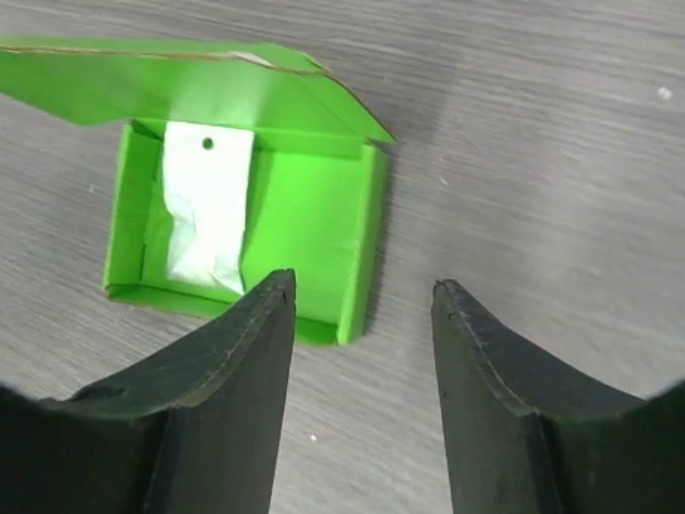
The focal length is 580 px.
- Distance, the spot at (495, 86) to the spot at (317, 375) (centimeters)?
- roughly 14.7 centimeters
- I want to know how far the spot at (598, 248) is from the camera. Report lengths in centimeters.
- Close to 22.0 centimeters.
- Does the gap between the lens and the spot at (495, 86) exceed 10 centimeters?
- yes
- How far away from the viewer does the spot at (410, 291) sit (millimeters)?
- Around 248 millimeters.
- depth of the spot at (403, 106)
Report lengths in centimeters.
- Looks like 25.0 centimeters.
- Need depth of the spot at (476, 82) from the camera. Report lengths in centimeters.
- The camera is 23.8 centimeters from the spot at (476, 82).
